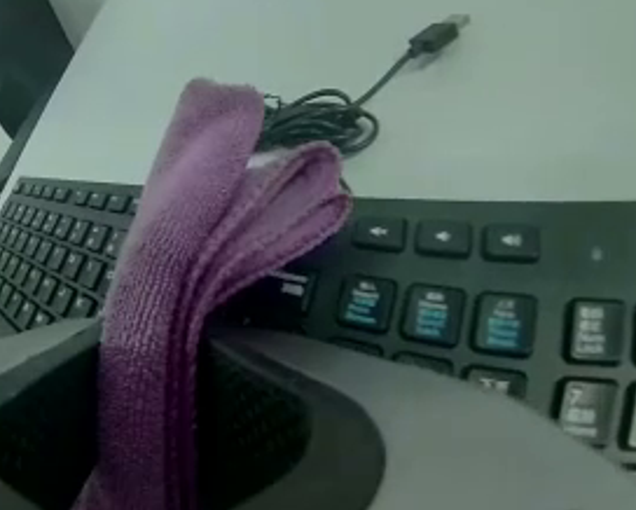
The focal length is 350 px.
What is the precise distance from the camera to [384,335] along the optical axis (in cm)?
11.0

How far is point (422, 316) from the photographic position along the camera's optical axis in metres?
0.108

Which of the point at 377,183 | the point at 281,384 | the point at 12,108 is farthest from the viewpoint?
the point at 12,108

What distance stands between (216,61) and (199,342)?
0.211 m

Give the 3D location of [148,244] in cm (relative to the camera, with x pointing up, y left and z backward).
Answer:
(0.1, 4.3, -8.6)

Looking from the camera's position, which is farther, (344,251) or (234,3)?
(234,3)

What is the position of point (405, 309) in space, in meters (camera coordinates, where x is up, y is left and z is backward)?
(-0.016, -0.025, -0.111)

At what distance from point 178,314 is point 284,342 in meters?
0.028

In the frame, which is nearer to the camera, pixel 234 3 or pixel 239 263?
pixel 239 263

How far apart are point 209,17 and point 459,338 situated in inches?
12.01

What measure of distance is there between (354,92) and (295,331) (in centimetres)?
11.5

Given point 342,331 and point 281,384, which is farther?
point 342,331

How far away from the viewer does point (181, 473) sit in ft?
0.302

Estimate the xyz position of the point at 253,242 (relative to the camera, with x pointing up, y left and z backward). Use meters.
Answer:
(0.003, 0.018, -0.102)

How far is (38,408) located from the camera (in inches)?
2.30

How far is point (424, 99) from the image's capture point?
0.155 metres

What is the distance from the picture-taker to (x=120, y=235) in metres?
0.160

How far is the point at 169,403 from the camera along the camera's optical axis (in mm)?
86

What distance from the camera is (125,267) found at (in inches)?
3.35

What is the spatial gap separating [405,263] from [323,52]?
136mm

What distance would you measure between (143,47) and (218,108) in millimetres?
289

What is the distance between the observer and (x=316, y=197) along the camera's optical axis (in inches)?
4.41

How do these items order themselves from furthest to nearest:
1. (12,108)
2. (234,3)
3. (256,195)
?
(12,108)
(234,3)
(256,195)
